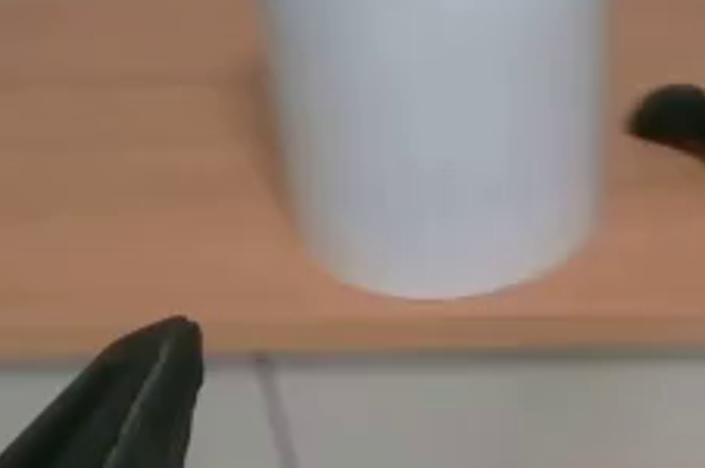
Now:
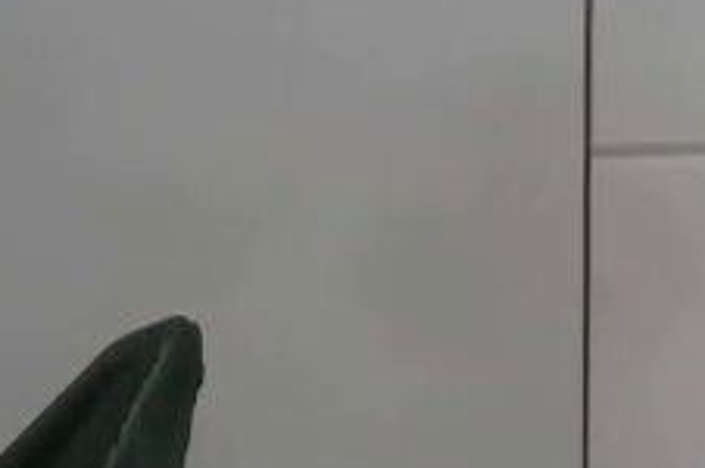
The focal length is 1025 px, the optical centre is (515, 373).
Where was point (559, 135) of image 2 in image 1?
out of view
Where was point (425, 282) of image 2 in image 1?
out of view
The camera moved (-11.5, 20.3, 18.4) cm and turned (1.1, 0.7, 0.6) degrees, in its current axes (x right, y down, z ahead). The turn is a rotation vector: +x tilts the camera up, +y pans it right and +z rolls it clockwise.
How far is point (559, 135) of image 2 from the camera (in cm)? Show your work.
In image 1: out of view, so can't triangulate
Estimated depth ~ 31.7 cm
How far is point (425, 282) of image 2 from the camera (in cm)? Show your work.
In image 1: out of view, so can't triangulate
Estimated depth ~ 35.4 cm
